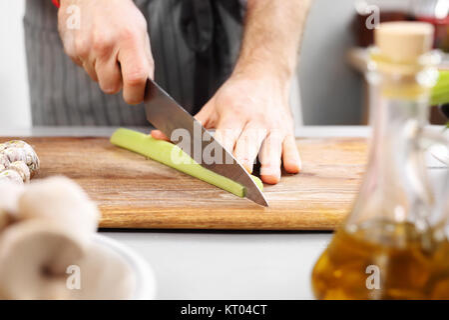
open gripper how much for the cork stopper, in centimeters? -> Approx. 2.6 centimetres.
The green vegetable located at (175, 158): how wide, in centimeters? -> Approx. 2.3 centimetres.
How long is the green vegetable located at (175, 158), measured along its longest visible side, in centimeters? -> Approx. 18.1 centimetres.
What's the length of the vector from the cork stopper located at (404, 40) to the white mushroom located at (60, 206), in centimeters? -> Approx. 24.8 centimetres.
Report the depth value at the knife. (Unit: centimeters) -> Approx. 91.8 centimetres.
